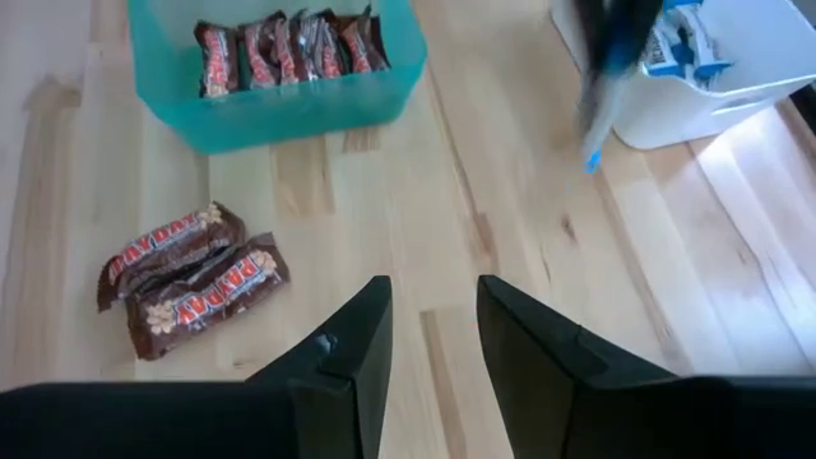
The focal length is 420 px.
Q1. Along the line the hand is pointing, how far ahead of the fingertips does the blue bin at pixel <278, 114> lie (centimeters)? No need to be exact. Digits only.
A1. 20

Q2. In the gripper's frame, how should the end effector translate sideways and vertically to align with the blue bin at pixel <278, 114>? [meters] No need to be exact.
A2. left: 0.10 and up: 0.03

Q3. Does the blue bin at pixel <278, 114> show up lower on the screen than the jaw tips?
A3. no

